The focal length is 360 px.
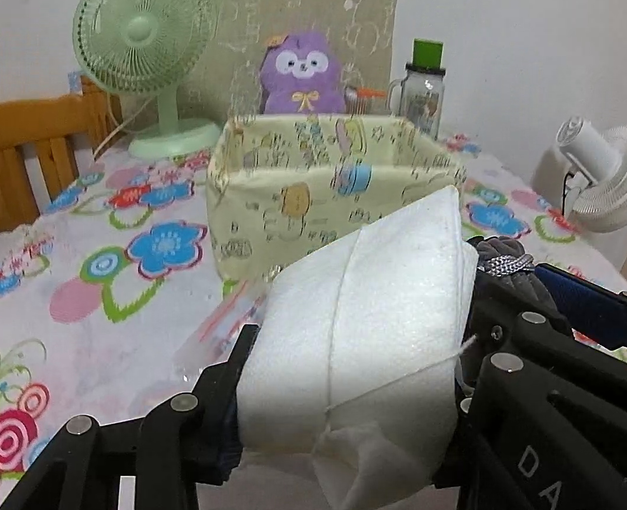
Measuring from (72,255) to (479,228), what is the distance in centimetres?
44.1

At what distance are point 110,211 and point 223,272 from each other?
0.217 meters

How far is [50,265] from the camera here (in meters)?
0.302

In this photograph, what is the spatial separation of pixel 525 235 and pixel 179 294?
1.206ft

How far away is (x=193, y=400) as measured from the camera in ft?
0.245

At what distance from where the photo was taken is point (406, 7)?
57.5cm

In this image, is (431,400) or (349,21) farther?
(349,21)

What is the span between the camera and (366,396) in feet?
0.224

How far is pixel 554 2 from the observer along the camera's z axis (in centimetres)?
54.5

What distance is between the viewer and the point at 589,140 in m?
0.584

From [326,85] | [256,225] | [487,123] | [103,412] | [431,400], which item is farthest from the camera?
[487,123]

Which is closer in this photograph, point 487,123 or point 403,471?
point 403,471

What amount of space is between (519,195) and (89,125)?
0.790 m

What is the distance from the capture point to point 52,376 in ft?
0.662

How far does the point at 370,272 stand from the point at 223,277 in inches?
8.81

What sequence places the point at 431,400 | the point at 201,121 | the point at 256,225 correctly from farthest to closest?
the point at 201,121 → the point at 256,225 → the point at 431,400

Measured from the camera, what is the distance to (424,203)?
0.305ft

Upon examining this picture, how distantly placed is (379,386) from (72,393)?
0.229m

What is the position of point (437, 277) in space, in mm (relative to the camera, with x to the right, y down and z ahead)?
(27, 5, 76)

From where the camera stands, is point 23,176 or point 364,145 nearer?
point 364,145

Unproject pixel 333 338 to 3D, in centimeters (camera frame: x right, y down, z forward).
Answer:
(0.4, 1.8, 7.7)

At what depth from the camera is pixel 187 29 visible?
0.402 metres

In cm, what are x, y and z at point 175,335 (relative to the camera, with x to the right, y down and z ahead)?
(-10.0, 5.9, 24.6)
